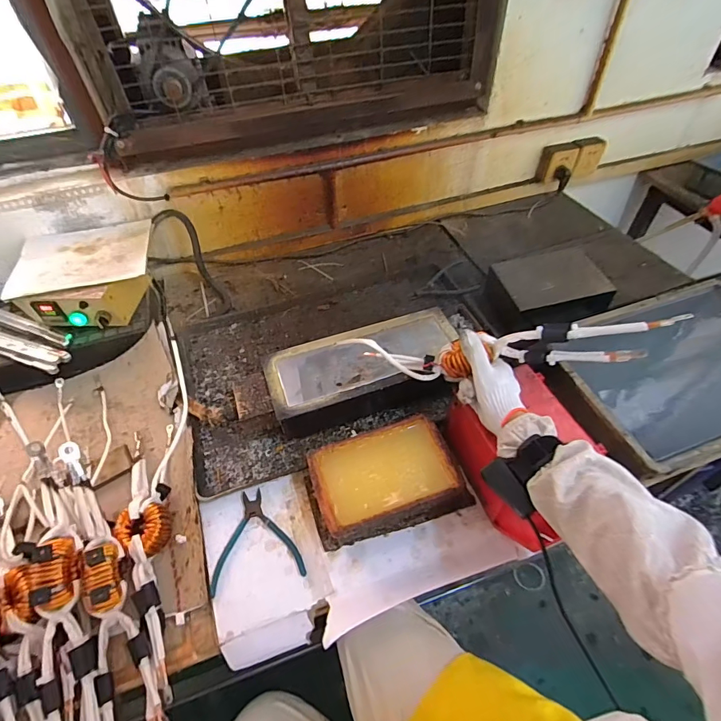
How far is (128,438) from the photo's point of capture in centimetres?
75.7

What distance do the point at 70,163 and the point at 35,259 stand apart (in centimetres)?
21.6

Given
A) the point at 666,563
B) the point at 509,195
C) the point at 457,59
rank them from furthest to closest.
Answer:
the point at 509,195 → the point at 457,59 → the point at 666,563

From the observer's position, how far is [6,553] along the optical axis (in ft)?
1.914

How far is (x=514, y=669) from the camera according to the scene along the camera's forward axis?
1166 mm

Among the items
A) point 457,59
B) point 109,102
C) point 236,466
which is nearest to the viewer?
point 236,466

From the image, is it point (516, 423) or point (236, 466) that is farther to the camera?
point (236, 466)

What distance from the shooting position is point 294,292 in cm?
98.2

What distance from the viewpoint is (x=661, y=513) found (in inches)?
14.13

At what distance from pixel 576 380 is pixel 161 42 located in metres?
0.999

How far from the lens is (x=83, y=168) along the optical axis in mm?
890

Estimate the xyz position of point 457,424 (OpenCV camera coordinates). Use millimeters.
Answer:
(148, 98, 638)

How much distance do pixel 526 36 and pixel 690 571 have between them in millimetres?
1087

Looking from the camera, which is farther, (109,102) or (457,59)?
(457,59)

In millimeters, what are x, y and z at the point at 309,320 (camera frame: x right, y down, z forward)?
(-111, -87, 899)

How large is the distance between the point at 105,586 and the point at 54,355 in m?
0.468

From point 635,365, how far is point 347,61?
44.00 inches

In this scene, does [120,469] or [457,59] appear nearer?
[120,469]

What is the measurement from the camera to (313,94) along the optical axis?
885 mm

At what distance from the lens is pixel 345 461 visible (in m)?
0.614

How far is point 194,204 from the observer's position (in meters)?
0.964

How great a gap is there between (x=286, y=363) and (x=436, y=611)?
1.007 m

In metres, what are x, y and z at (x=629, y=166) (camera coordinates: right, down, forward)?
(0.857, -0.619, 1.331)
